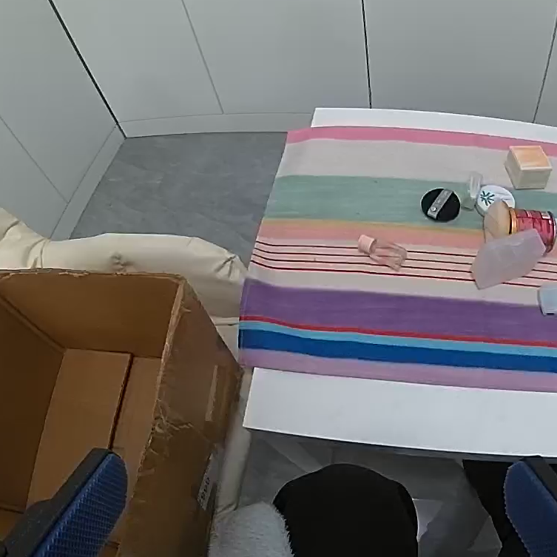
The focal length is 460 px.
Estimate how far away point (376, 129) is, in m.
0.685
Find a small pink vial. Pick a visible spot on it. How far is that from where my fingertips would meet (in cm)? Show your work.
Where the fingertips would meet: at (316, 451), depth ≈ 12.9 cm
Small pink vial: at (383, 251), depth ≈ 57.4 cm
Ahead = object depth - fingertip depth = 57.4 - 12.9 = 44.5 cm
Right of the fingertips ≈ 8.9 cm
Down from the fingertips ≈ -13.1 cm
Distance = √(ahead² + right² + down²) = √(44.5² + 8.9² + (-13.1)²) = 47.2 cm
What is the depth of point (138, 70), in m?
1.186
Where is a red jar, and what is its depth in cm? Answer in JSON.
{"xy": [533, 223], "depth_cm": 51.2}
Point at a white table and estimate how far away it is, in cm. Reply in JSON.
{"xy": [459, 429], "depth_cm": 47.6}
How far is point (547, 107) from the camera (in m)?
1.023
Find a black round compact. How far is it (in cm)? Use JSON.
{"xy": [441, 205], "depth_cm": 58.5}
